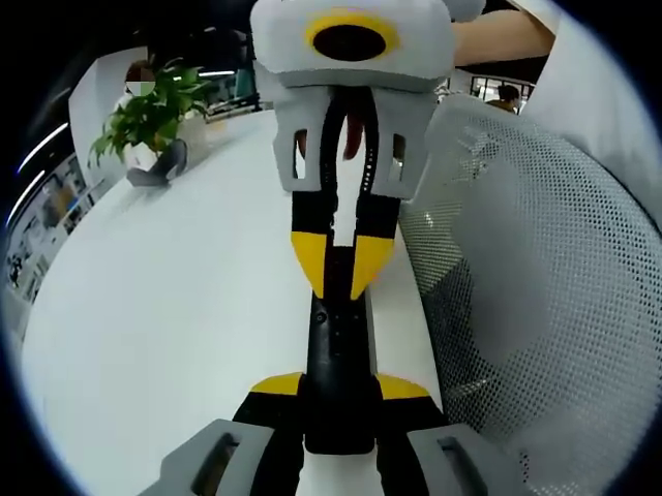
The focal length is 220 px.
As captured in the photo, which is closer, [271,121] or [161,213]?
[161,213]

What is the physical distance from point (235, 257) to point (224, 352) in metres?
0.097

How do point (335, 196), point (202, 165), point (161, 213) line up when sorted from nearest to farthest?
point (335, 196), point (161, 213), point (202, 165)

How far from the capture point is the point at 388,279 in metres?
0.178

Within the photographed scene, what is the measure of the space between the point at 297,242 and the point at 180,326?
5.14 inches

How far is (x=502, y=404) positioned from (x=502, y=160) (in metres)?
0.220

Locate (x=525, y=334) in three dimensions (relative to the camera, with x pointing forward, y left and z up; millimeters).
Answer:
(128, -150, -55)

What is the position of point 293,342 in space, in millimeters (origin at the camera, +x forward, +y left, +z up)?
(142, 34, -51)

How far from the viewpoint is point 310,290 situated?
0.171 m

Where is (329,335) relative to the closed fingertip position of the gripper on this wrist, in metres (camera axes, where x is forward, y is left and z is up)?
(0.005, 0.006, 0.009)

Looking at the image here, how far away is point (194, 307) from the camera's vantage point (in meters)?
0.156

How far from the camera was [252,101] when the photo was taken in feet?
3.975

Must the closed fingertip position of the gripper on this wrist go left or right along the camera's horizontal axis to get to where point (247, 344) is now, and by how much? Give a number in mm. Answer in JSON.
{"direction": "left", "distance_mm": 65}

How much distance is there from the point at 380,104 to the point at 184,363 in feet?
0.689

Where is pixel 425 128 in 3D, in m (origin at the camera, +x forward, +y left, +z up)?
(0.089, -0.042, 0.071)

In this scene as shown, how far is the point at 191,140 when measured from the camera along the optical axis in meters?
0.380

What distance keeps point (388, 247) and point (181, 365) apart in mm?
171

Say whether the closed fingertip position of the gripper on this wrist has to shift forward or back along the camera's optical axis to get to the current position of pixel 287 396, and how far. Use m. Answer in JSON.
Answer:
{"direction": "back", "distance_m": 0.043}

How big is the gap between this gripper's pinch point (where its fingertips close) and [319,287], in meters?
0.042

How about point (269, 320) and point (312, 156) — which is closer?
point (312, 156)

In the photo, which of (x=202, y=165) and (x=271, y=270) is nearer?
(x=271, y=270)

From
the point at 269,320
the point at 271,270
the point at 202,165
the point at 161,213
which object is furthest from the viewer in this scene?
the point at 202,165

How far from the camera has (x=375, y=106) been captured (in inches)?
3.37

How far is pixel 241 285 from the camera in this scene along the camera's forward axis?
0.173m

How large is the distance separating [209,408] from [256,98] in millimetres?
1837

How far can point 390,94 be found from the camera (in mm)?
81

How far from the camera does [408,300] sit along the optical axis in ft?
0.540
